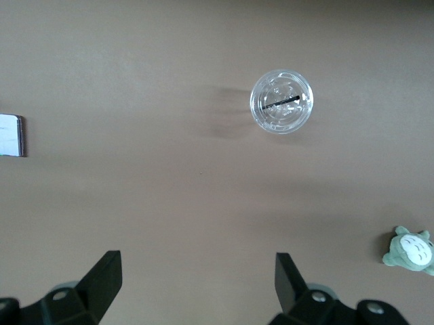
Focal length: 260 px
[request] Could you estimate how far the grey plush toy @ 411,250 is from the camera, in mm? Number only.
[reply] 538
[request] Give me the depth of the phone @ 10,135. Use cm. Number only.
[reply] 53.1
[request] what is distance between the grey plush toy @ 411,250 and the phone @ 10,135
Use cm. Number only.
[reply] 85.8
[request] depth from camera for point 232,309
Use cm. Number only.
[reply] 62.1
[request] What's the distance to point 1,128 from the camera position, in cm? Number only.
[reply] 52.8
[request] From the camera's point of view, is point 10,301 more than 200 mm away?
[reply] No
